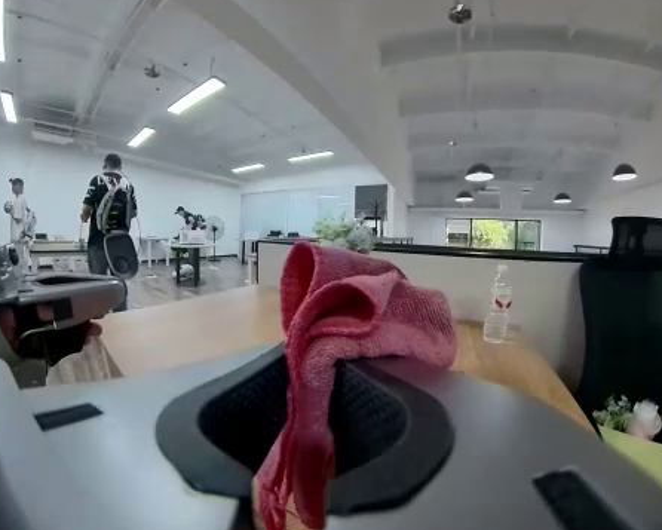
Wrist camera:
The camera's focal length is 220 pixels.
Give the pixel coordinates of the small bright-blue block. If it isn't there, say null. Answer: null
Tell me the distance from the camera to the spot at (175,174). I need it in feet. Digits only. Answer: 15.8
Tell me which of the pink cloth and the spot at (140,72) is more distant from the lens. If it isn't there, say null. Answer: spot at (140,72)
